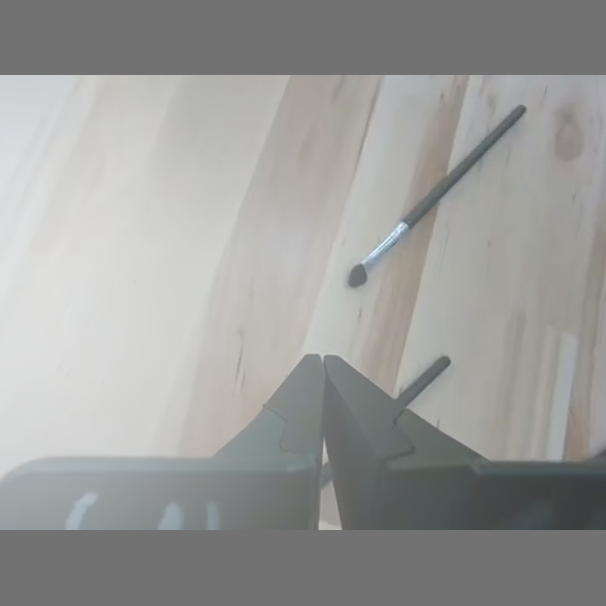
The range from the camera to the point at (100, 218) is 16.0 cm.
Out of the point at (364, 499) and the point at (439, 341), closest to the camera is the point at (364, 499).
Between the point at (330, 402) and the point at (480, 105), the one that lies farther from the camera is the point at (480, 105).
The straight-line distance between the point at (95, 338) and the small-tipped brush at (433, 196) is 16.2 cm.
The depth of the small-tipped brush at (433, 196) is 19.8 cm.
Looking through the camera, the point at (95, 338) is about 15.2 cm away.
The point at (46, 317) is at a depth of 14.9 cm.
